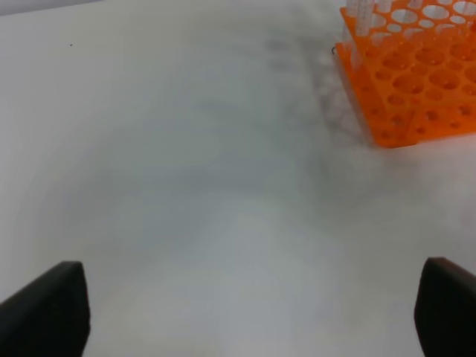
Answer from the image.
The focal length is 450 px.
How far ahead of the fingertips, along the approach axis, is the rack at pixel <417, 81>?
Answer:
12 in
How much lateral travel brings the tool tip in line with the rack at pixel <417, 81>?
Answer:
right 6 in
